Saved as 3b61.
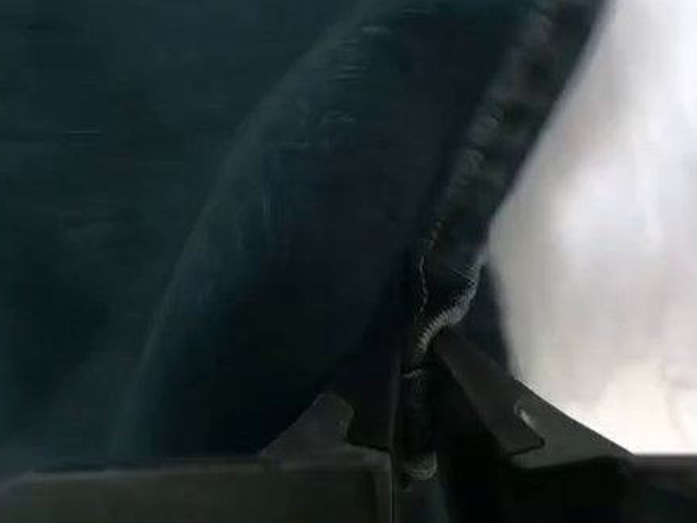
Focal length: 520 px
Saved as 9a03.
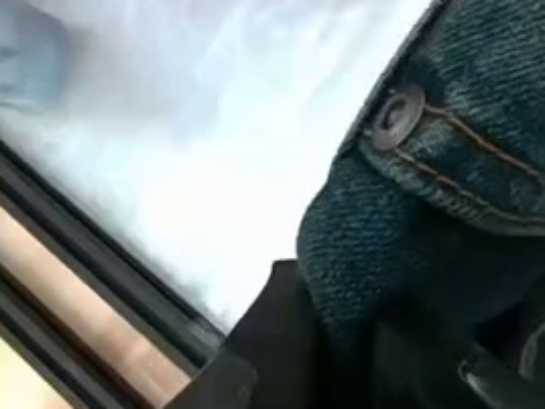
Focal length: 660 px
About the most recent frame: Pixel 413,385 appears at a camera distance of 6.7 centimeters.
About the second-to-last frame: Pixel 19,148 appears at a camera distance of 17.6 centimeters.
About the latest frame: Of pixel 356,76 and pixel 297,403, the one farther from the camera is pixel 356,76.
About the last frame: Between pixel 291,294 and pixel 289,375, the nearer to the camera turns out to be pixel 289,375.
